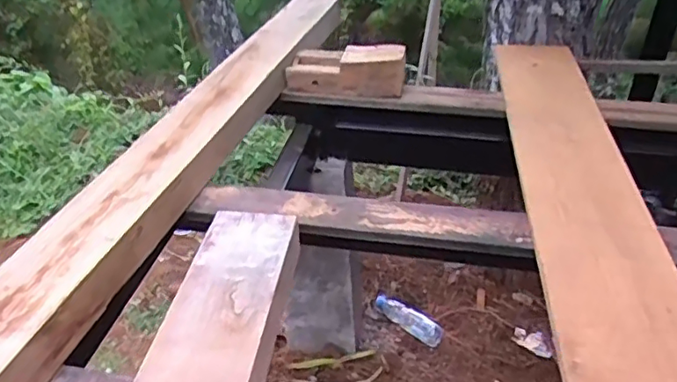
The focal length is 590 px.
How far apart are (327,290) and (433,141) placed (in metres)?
0.53

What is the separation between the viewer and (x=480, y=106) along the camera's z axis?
4.368 feet

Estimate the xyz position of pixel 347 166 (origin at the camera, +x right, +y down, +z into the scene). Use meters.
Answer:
(0.024, -0.062, 1.514)

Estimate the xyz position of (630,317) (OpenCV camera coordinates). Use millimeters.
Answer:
(388, 168, 783)

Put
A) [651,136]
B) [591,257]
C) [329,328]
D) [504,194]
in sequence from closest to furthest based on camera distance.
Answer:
[591,257] < [651,136] < [329,328] < [504,194]

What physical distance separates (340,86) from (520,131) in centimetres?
44.0

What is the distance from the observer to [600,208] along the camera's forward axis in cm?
95.7

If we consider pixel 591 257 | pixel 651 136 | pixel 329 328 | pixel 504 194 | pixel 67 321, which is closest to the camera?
pixel 67 321

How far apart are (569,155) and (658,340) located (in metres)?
0.41

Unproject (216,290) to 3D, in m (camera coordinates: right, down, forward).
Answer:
(-0.155, 0.127, 0.749)

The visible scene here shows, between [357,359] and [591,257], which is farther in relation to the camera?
[357,359]

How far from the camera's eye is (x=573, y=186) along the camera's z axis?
1.01 m

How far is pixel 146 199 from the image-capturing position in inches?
35.78

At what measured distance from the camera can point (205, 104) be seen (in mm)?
1153

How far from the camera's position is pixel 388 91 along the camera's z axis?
1.37 metres

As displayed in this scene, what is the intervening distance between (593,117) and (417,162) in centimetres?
42.8

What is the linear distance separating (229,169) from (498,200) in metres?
1.35

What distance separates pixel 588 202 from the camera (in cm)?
97.1

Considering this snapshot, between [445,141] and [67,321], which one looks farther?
[445,141]

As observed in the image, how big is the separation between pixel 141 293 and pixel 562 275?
66.03 inches

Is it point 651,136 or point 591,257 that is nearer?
point 591,257

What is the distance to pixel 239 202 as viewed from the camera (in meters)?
1.02

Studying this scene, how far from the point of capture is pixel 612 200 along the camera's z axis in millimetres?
973
